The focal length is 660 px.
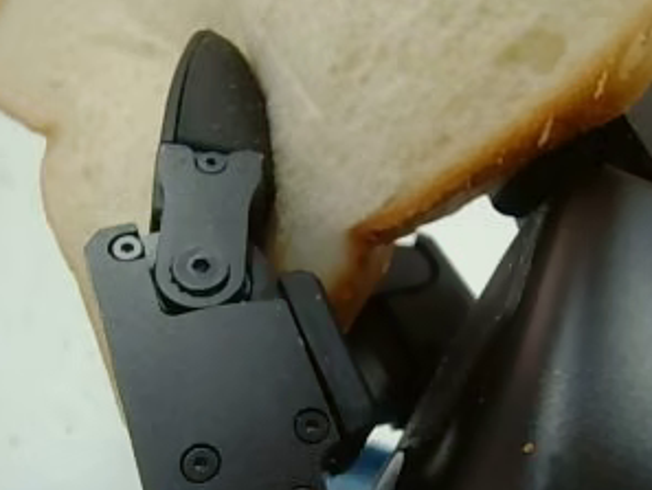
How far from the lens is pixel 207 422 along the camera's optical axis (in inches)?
2.82

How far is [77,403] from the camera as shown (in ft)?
0.73

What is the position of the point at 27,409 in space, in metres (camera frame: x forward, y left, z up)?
(0.217, 0.097, -0.054)

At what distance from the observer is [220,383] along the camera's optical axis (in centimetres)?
7.4

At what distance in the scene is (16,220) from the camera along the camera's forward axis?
26.6 cm

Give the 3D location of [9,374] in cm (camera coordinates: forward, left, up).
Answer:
(22.3, 10.5, -4.3)

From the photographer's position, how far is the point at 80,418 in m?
0.22

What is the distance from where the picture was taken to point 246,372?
0.244ft

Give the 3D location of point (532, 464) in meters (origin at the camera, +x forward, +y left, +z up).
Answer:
(0.054, -0.018, -0.019)

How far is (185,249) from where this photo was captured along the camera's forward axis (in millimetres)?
81

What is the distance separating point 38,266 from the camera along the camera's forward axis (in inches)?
10.02

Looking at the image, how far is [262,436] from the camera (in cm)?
7.1
